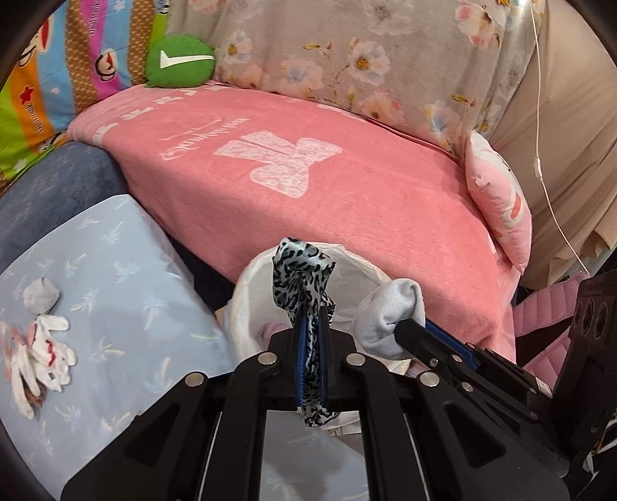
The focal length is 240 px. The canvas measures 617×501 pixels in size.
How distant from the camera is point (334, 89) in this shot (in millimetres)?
752

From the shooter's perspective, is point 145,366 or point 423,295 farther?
point 423,295

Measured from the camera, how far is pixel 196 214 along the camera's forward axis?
0.424 meters

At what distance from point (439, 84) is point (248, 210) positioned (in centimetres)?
77.2

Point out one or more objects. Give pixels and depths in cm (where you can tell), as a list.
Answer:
- grey wad (41, 295)
- green round cushion (179, 62)
- pink pillow (498, 197): 45.6 cm
- pink blanket (328, 193): 41.6 cm
- sock (386, 312): 13.7 cm
- leopard-print satin cloth (299, 270): 11.6 cm

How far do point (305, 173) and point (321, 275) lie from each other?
1.169ft

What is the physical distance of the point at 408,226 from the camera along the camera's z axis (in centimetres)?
41.4

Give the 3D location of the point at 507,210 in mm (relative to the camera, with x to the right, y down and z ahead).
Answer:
(517, -111, 470)

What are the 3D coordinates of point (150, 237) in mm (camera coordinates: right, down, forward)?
(-258, -23, 310)

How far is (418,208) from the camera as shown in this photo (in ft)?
1.514

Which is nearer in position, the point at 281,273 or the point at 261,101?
the point at 281,273

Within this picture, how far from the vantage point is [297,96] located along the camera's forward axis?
0.824 m

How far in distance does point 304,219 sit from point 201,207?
0.670 ft

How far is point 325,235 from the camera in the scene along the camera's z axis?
1.184 feet

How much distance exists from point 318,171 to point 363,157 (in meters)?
0.167

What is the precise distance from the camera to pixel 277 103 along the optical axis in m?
0.719

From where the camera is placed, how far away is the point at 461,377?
3.52 inches
